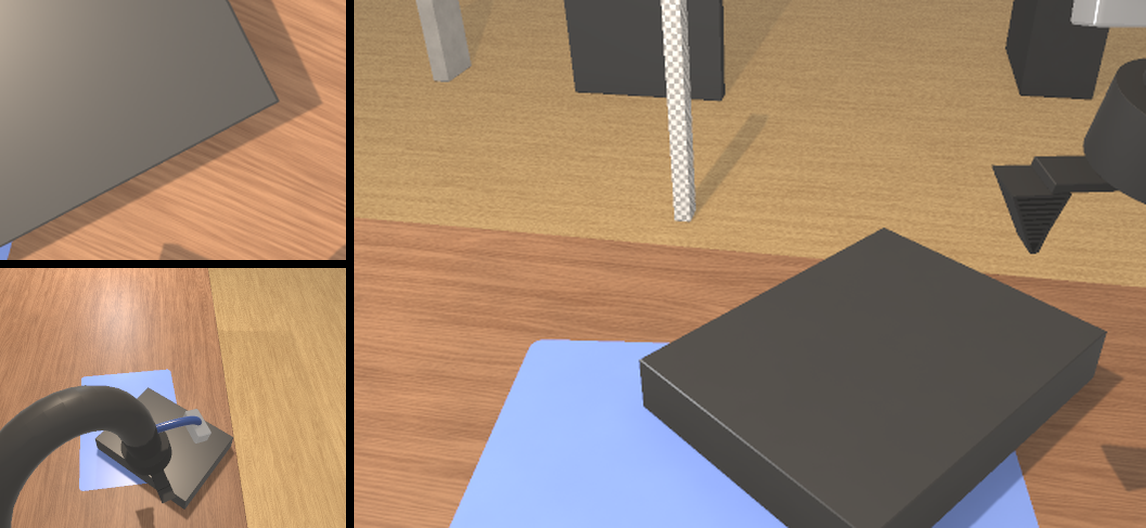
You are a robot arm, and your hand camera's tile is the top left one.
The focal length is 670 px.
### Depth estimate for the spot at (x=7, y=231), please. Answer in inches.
8.2

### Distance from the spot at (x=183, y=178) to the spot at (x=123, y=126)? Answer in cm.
5.3

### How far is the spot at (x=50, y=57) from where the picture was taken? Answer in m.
0.200

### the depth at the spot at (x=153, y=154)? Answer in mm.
204

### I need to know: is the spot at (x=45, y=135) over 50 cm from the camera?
No.

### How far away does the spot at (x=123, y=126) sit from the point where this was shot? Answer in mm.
203

